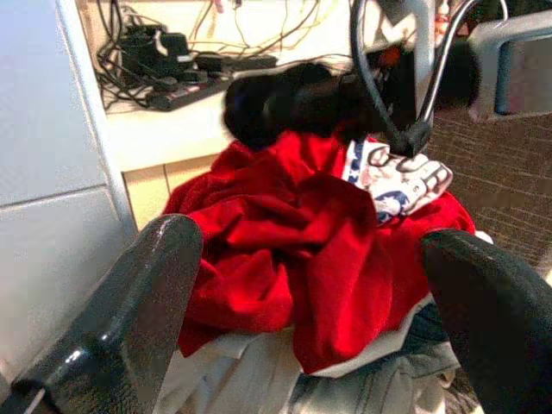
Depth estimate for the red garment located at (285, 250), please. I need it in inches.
Roughly 9.4in.
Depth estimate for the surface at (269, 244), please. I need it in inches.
Roughly 9.4in.
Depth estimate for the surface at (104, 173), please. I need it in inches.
Roughly 10.8in.
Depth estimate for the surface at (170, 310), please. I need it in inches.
Roughly 3.1in.
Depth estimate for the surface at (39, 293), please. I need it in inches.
Roughly 11.5in.
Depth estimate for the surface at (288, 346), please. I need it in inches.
Roughly 9.7in.
